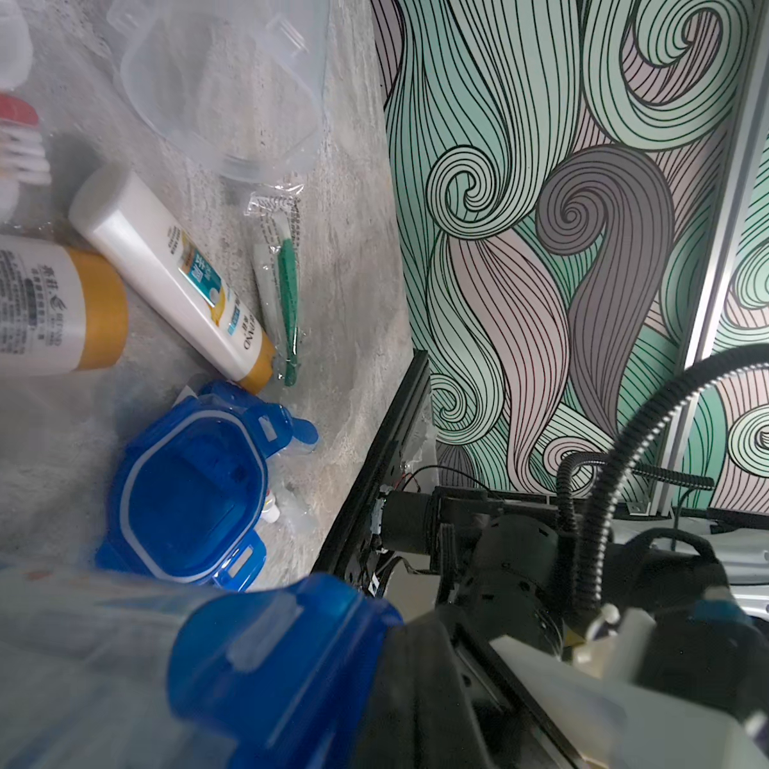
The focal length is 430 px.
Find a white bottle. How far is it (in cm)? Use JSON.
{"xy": [121, 217], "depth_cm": 15.4}
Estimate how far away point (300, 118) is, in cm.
28.4
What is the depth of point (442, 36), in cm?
51.8
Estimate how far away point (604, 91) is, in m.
0.513
